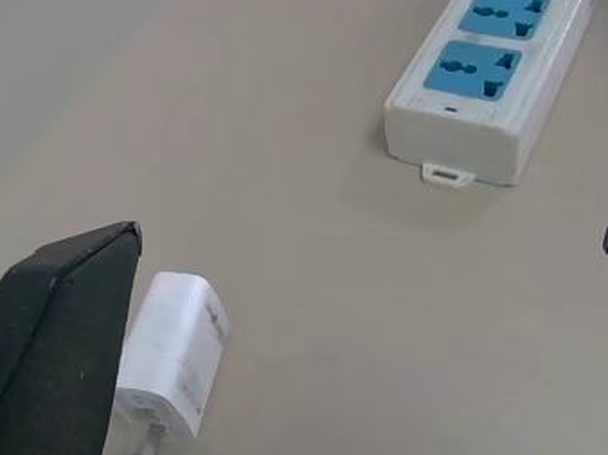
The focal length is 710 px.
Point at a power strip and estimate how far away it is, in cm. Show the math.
Location: (502, 42)
Endpoints: (444, 8), (569, 64)
Span in pixels = √((569 - 444)² + (64 - 8)²) = 137 px
True span ≈ 6.3 cm
Depth = focal length × true span / span in pixels = 710 × 6.3 / 137 = 32.6 cm
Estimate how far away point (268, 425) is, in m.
0.248
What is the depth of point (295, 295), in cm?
28.3
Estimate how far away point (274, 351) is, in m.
0.268
